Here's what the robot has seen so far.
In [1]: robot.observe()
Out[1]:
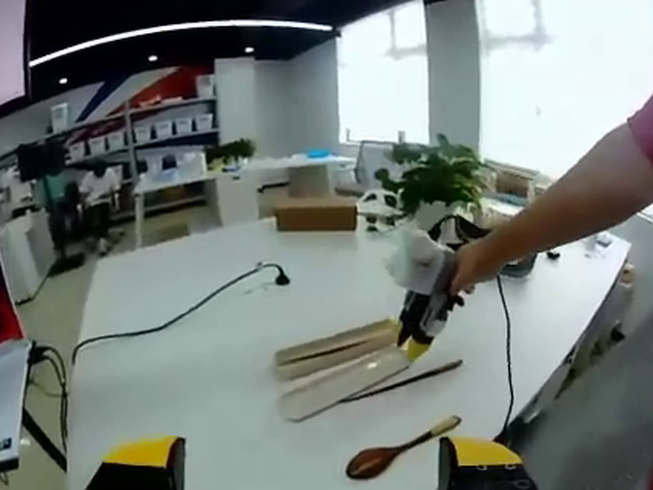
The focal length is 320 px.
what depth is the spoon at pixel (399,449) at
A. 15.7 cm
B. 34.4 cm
B. 34.4 cm
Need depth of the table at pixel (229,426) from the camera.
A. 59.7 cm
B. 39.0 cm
B. 39.0 cm
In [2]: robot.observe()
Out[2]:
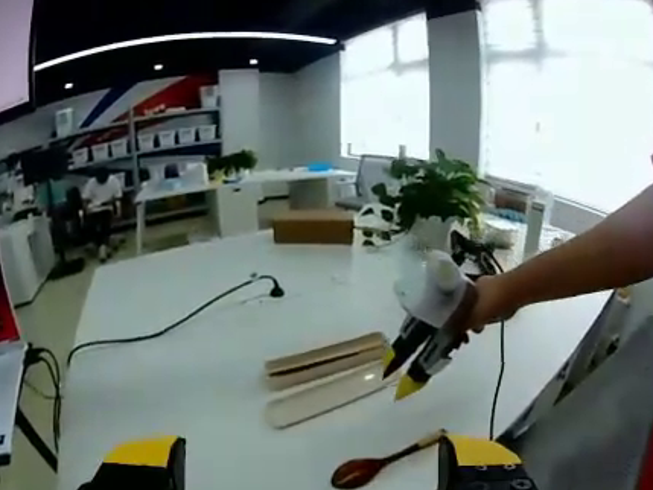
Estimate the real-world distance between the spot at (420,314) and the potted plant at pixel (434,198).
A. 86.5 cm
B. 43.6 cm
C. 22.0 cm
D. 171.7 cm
A. 86.5 cm
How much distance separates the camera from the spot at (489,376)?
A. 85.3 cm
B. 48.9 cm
B. 48.9 cm
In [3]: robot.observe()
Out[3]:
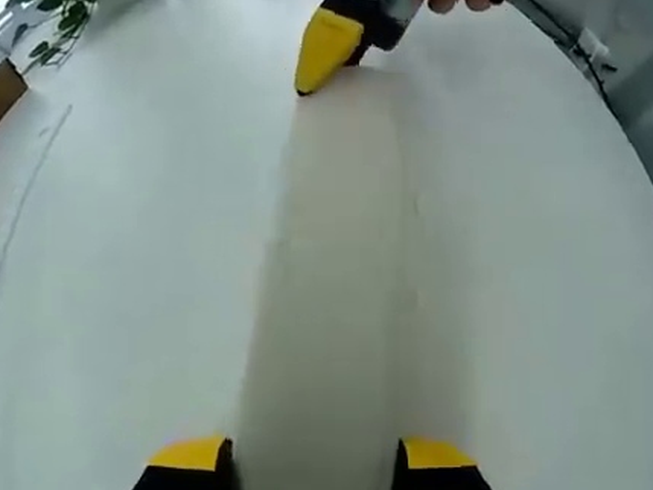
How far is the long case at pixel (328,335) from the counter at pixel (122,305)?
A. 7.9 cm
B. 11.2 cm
B. 11.2 cm
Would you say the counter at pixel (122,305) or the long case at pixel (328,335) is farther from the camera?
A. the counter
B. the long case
A. the counter
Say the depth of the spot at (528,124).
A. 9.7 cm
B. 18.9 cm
B. 18.9 cm
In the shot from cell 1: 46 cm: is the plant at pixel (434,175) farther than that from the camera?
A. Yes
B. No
A. Yes
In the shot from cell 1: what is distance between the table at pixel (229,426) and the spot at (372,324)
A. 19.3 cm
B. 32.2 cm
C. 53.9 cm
B. 32.2 cm
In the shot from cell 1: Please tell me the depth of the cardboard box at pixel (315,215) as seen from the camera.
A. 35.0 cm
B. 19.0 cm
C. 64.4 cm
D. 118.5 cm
D. 118.5 cm
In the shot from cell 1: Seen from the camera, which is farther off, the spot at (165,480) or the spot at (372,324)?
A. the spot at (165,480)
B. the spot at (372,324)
B. the spot at (372,324)
